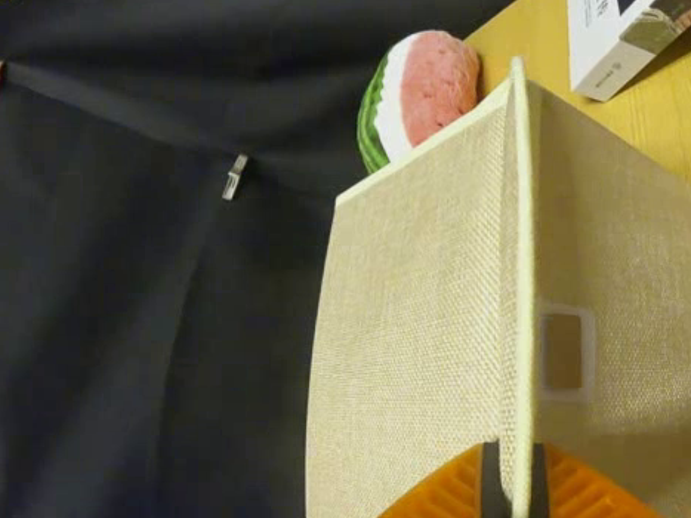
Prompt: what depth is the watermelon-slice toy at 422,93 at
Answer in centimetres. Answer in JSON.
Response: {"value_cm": 51.6}

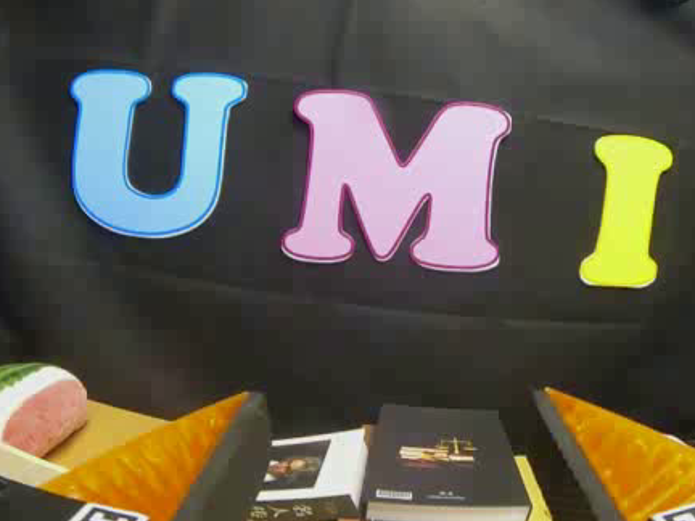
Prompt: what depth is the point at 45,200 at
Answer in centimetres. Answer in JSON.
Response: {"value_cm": 87.3}

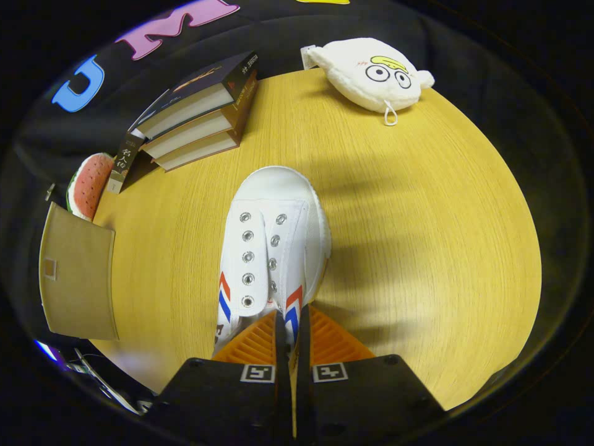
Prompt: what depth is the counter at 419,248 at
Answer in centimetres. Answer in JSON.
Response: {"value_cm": 15.7}

